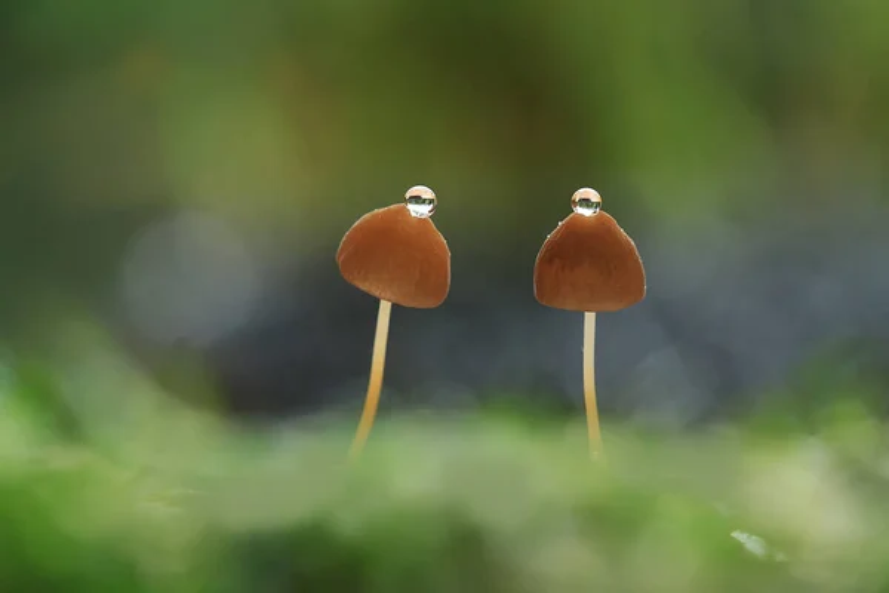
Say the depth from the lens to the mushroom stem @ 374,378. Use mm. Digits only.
106
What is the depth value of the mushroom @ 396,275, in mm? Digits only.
102
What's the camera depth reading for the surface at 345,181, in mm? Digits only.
127
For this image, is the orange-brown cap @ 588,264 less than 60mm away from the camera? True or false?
false
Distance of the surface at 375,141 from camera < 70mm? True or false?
false
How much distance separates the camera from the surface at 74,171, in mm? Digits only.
123
